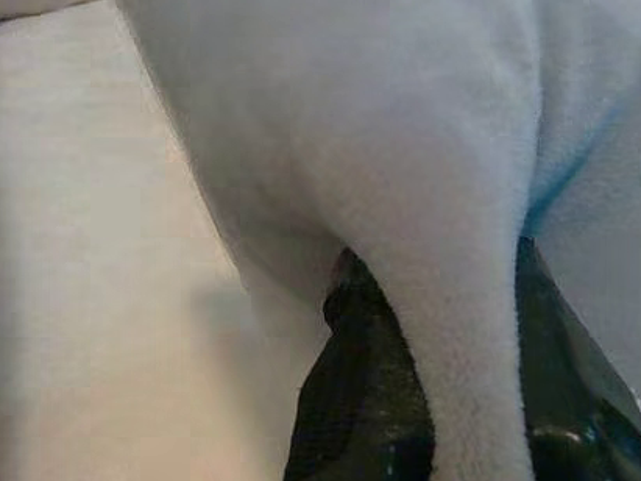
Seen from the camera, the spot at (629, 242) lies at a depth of 96mm.
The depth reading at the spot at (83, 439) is 355mm.
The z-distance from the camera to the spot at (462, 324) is 62mm.
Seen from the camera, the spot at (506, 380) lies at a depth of 59mm.
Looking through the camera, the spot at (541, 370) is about 60mm away.
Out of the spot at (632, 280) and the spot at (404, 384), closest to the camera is the spot at (404, 384).
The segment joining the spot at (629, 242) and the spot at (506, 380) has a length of 50mm.
